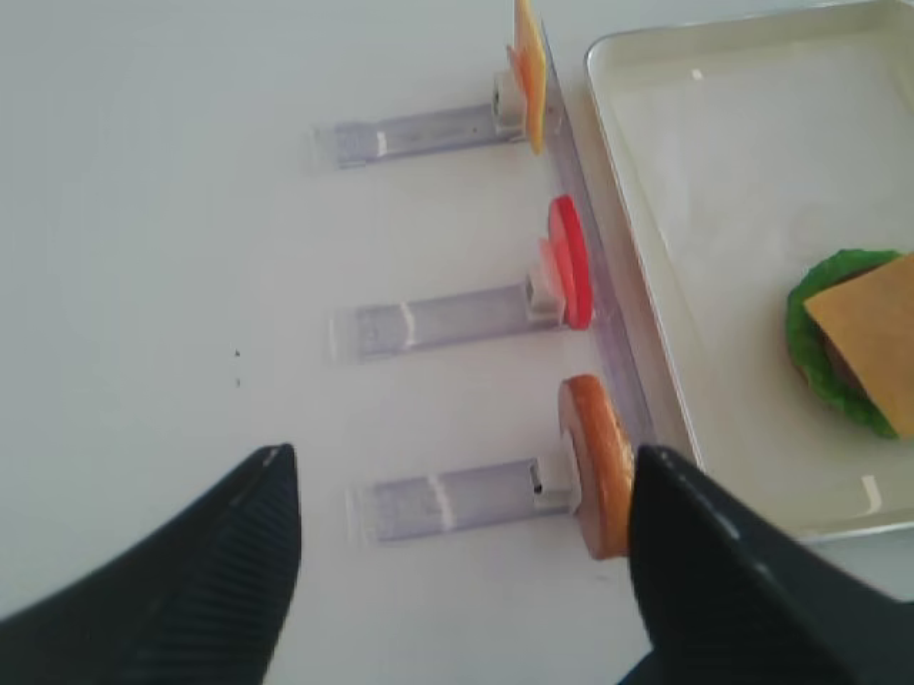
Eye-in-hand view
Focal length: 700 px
**How far would the fingers have to move in a straight line to touch the spare cheese slice at column 529, row 64?**
About 37 cm.

**How far would the fingers have to move in a straight line to touch the red tomato slice at column 571, row 260?**
About 28 cm.

